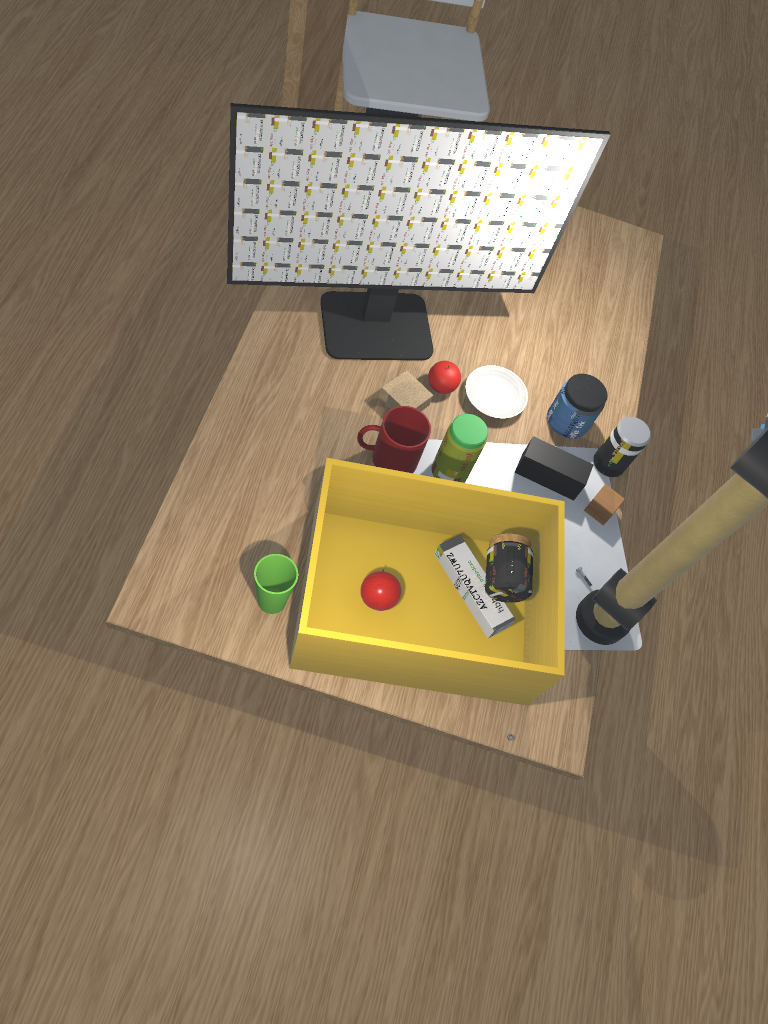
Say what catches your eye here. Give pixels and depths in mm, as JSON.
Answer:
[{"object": "jar", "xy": [460, 448], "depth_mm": 1461}]

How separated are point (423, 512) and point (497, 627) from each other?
23.3cm

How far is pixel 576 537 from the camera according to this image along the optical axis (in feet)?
5.163

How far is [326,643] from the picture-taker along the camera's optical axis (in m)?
1.241

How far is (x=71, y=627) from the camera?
6.697 ft

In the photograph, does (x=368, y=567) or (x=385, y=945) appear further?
(x=385, y=945)

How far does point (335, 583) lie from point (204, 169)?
6.408ft

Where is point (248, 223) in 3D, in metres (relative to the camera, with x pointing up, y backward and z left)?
(0.490, -1.434, 0.230)

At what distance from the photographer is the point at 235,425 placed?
61.28 inches

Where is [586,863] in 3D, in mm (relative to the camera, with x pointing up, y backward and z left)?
(-831, -1997, -479)

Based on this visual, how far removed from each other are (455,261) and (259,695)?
1.114m

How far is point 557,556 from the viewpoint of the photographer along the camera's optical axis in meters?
1.354

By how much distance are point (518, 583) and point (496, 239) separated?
2.084ft

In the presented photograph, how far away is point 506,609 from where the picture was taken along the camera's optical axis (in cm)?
143.2

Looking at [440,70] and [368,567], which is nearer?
[368,567]

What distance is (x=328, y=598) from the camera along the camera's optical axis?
1426 millimetres

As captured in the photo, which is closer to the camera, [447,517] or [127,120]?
[447,517]

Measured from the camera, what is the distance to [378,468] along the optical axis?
4.483 ft
